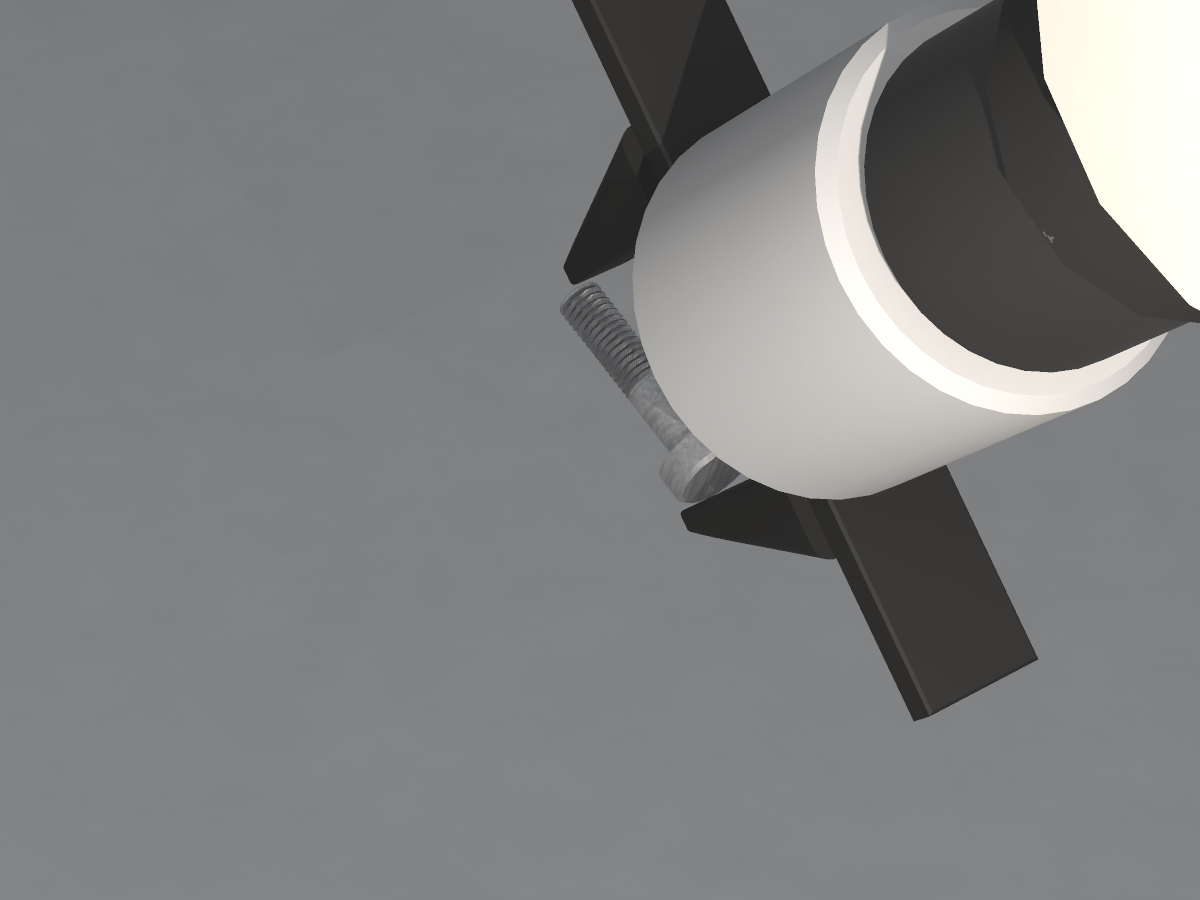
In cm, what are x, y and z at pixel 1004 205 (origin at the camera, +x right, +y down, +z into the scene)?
(5.3, -3.2, 58.2)

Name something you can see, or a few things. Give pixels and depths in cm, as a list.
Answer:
- bolt (641, 388): 72.6 cm

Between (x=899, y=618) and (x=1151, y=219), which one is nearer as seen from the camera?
(x=1151, y=219)

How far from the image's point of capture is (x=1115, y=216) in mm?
532

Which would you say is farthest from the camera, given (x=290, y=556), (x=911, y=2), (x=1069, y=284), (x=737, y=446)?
(x=911, y=2)

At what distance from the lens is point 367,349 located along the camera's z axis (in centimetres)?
304.3

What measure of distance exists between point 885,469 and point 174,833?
2005mm

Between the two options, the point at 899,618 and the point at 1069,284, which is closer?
the point at 1069,284

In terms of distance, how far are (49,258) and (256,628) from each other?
0.456 m

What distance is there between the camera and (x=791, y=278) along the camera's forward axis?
0.623 metres

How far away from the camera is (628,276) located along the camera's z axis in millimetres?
3123

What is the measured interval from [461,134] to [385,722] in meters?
0.691

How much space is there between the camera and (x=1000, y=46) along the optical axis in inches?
22.69

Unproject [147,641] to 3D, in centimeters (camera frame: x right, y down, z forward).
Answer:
(-28.2, 11.9, 277.4)

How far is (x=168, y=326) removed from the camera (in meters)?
3.062

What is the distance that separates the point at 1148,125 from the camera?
52.2cm

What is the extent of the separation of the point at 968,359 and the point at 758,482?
0.082 meters

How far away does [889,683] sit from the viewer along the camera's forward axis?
2753 millimetres
